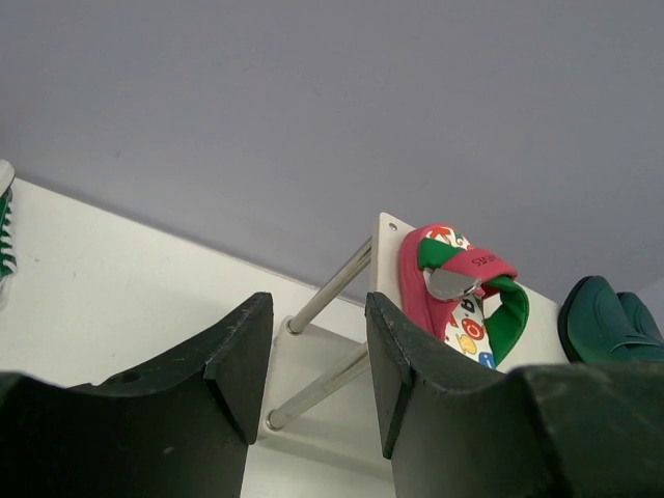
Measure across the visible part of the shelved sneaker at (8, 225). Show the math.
Real size ≈ 19.9 cm
Edges: (8, 163), (8, 298)
Size in the image = 298 - 163 = 135 px
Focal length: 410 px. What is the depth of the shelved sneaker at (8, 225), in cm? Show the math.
Depth = focal length × real size / size in the image = 410 × 19.9 / 135 = 60.4 cm
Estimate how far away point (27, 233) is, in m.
0.612
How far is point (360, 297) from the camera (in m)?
0.873
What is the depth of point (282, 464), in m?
0.613
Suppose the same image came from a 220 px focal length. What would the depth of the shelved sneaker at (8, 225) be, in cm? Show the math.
Depth = focal length × real size / size in the image = 220 × 19.9 / 135 = 32.4 cm
